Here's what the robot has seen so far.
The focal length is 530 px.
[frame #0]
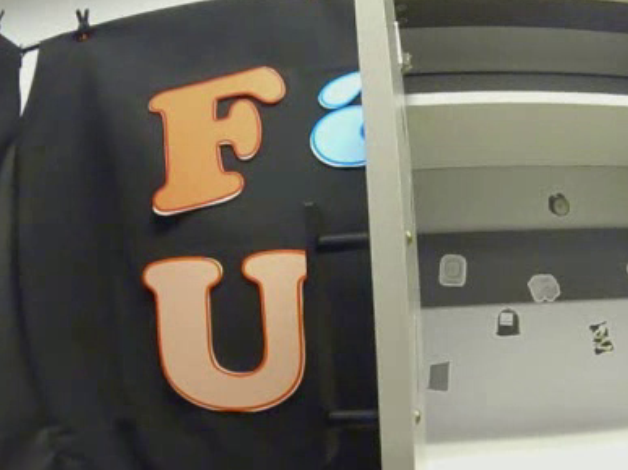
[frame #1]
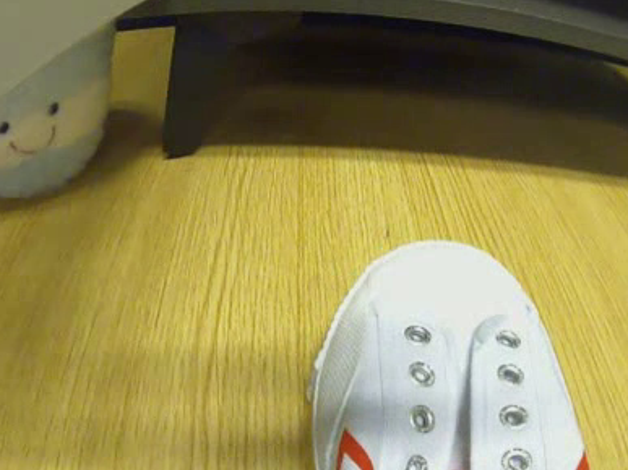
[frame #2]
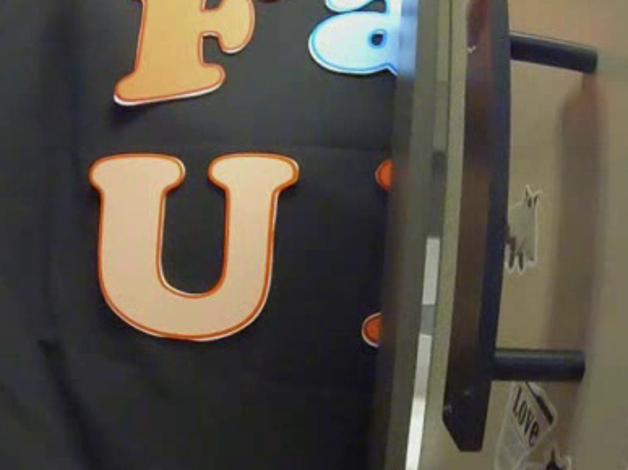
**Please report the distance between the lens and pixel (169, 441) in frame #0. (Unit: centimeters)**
83.3 cm

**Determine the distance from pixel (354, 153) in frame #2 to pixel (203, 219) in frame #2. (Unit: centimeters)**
23.8 cm

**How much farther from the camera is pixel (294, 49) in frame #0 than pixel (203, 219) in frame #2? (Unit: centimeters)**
25.5 cm

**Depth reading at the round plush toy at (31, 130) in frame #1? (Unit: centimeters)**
26.8 cm

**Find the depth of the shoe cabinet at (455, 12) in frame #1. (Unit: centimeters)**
25.3 cm

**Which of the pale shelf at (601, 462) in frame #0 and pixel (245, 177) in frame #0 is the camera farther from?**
Pixel (245, 177) in frame #0

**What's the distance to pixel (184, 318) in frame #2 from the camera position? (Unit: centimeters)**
72.0 cm

